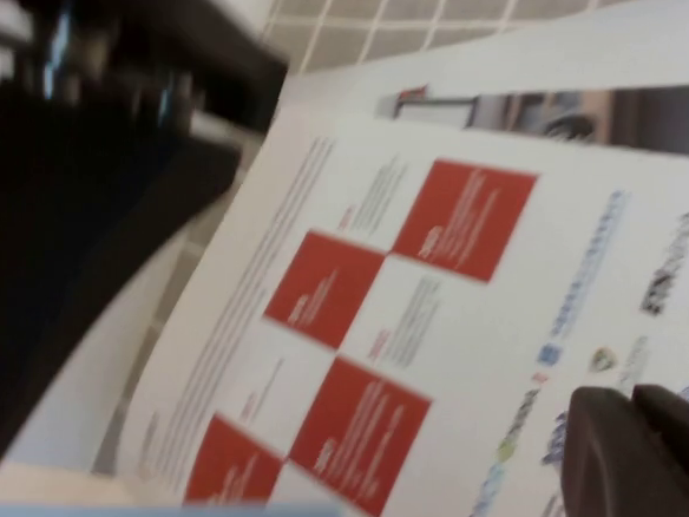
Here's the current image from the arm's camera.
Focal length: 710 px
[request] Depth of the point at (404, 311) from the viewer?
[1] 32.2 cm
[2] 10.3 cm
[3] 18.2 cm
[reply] 1
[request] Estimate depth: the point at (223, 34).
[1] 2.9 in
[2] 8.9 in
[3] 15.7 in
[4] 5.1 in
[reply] 4
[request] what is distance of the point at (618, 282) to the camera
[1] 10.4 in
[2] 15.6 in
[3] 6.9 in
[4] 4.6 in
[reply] 1
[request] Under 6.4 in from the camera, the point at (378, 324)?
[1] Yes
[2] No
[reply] 2
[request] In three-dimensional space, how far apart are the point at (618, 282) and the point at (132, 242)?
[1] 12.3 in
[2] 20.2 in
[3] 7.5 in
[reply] 3
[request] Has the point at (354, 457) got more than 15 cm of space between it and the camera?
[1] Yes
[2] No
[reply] 1
